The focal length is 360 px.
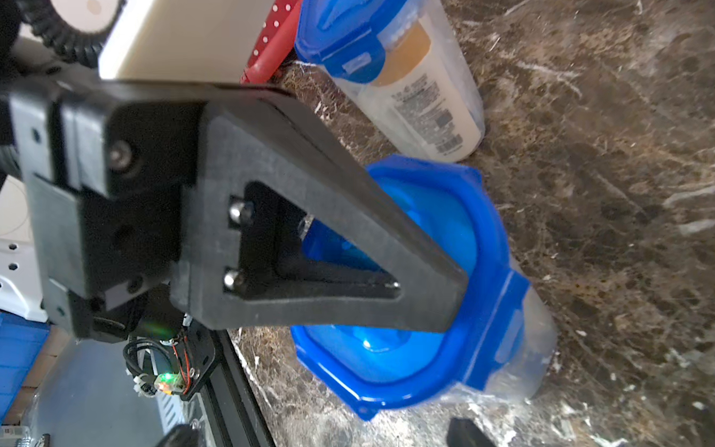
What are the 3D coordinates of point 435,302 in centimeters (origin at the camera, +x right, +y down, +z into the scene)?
(2.0, 2.0, 9.8)

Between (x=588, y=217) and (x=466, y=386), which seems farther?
(x=588, y=217)

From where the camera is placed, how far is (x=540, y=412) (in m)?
0.212

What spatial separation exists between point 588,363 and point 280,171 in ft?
0.675

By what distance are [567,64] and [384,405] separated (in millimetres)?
273

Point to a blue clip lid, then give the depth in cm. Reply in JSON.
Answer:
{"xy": [389, 354], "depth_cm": 11.8}

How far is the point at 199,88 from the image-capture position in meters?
0.099

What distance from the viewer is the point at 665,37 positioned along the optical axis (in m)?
0.252

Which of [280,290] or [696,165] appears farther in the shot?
[696,165]

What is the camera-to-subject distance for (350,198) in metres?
0.093

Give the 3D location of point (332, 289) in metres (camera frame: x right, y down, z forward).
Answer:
(-0.008, 0.019, 0.109)

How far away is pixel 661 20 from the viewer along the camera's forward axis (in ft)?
0.845

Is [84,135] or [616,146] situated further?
[616,146]

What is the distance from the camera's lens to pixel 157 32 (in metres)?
0.090

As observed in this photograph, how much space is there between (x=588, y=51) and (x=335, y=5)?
0.188 meters

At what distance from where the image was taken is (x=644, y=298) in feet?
0.679

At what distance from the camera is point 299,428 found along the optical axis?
0.294 m
